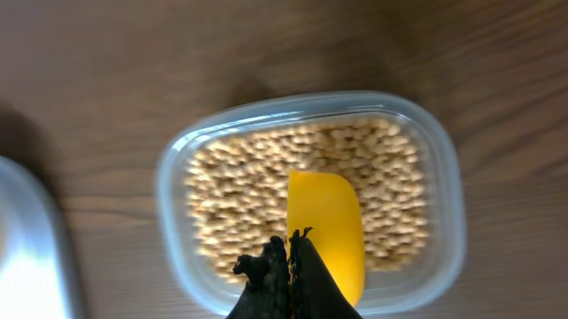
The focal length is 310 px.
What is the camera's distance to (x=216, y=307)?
0.592ft

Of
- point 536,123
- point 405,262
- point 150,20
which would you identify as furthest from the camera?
point 150,20

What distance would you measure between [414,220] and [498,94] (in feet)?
0.356

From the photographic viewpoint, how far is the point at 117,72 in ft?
0.811

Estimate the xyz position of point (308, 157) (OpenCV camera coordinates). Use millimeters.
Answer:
(16, -2, 197)

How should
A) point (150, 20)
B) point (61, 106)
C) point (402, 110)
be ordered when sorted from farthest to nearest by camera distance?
point (61, 106) → point (150, 20) → point (402, 110)

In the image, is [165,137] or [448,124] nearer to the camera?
[448,124]

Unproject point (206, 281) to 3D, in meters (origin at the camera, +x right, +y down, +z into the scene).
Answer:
(-0.048, 0.075, 0.187)

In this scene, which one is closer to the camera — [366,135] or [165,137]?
[366,135]

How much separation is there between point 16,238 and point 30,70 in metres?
0.144

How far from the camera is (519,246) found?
0.216 metres

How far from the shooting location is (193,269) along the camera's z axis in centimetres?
18.6

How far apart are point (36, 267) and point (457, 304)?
13.61 inches

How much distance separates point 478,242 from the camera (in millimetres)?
220

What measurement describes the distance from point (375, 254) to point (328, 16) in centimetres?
16.3

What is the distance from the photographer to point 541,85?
19.9cm

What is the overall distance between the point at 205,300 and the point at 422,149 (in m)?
0.150

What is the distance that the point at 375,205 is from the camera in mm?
185

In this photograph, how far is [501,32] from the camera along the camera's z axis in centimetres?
19.9

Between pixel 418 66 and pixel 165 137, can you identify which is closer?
pixel 418 66

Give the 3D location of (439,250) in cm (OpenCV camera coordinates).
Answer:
(8.3, 4.8, 16.4)

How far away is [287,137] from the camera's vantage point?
0.634 feet

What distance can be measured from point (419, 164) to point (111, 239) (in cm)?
26.1
